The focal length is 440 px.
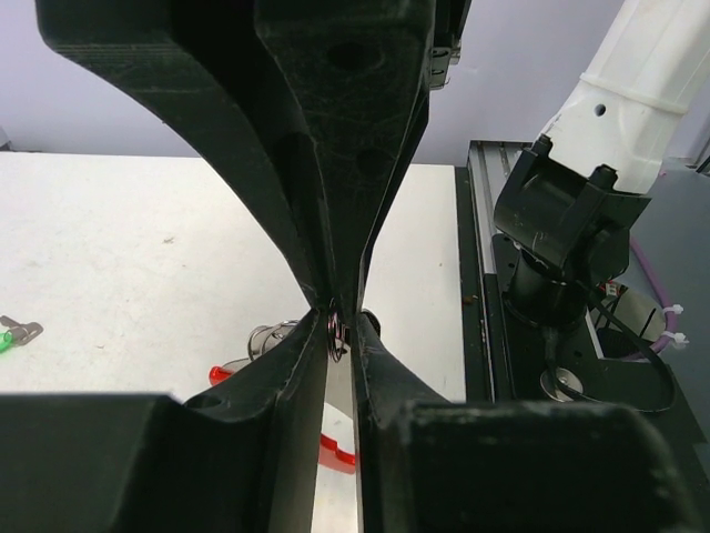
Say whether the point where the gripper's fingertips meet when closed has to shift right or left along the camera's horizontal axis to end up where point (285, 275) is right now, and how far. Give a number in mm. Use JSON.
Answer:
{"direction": "left", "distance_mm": 62}

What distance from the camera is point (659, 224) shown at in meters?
0.47

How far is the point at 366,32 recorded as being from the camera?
57 mm

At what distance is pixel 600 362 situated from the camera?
34.5 centimetres

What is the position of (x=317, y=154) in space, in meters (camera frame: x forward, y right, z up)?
(0.090, -0.007, 0.024)

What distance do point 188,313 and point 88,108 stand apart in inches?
17.75

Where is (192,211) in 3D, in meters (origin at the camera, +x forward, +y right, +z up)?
(0.525, -0.193, 0.072)

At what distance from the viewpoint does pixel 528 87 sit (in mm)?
545

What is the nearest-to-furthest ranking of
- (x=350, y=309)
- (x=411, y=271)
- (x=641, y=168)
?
(x=350, y=309), (x=641, y=168), (x=411, y=271)

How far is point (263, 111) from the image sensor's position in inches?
3.42

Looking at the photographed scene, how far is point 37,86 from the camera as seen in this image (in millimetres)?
639

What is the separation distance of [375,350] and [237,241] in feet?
1.31

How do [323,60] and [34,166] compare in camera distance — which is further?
[34,166]

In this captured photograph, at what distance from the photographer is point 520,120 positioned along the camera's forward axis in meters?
0.57

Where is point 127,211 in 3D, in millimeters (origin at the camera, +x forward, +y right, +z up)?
(531, -276, 73)

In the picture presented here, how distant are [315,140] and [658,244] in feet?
1.59

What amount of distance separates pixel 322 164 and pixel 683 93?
0.849 ft

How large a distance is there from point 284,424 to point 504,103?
59.1 cm

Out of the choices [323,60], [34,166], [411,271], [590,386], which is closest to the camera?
[323,60]

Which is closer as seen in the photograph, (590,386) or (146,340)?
(590,386)

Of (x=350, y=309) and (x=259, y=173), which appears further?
(x=350, y=309)

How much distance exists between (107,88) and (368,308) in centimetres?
52.5

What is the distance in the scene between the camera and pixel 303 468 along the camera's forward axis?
0.285ft

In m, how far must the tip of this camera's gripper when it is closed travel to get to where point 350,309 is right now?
0.008

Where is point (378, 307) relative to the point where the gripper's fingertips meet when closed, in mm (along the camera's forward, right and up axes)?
(252, 29, -15)

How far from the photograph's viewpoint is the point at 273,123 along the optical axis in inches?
3.63

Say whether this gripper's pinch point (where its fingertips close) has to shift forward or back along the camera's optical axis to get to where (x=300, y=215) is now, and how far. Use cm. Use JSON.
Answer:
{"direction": "back", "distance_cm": 3.4}
